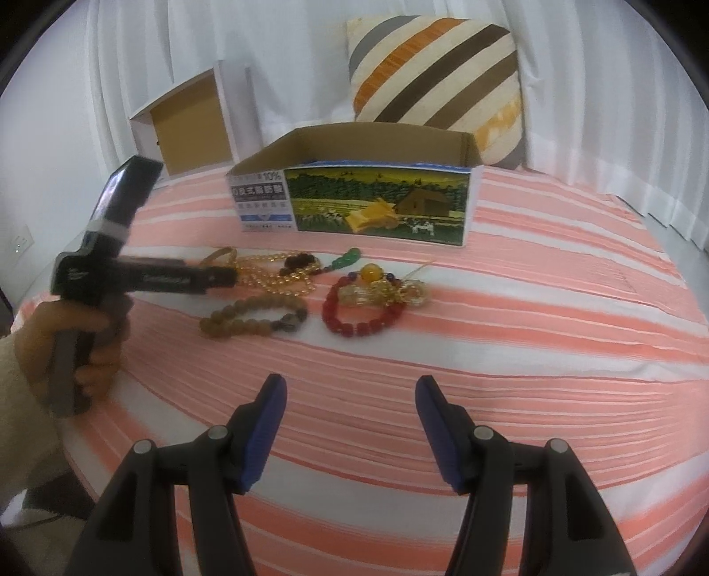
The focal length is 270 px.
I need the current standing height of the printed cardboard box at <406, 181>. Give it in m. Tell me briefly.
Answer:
The printed cardboard box at <406, 181> rises 0.085 metres from the table.
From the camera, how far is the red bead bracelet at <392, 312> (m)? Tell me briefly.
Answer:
Measured from the camera, the red bead bracelet at <392, 312> is 0.198 metres away.
